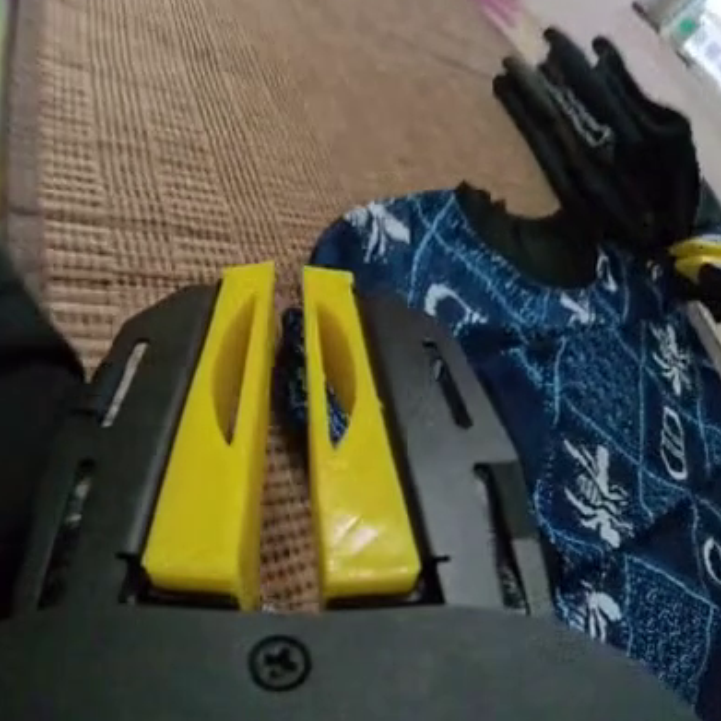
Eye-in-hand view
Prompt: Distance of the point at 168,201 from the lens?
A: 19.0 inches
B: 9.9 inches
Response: B: 9.9 inches

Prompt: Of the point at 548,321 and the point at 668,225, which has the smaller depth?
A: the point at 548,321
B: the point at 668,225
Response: A: the point at 548,321

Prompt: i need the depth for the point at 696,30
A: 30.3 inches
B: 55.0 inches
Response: B: 55.0 inches

